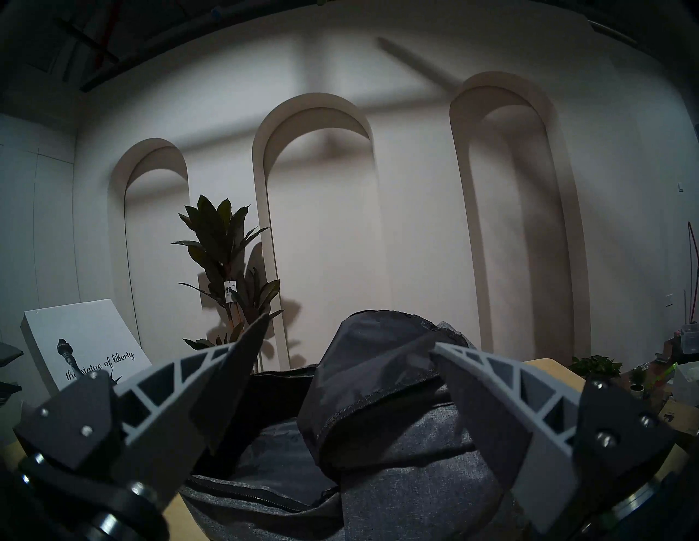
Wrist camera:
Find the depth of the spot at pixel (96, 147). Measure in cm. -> Around 179.8cm
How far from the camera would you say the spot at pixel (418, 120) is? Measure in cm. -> Around 158.6cm
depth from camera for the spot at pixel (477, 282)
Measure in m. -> Around 1.755m
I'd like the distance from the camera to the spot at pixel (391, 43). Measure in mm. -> Around 1585mm
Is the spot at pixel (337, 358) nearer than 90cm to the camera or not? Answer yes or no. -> Yes
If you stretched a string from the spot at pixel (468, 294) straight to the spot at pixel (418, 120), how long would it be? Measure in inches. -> Around 44.1in
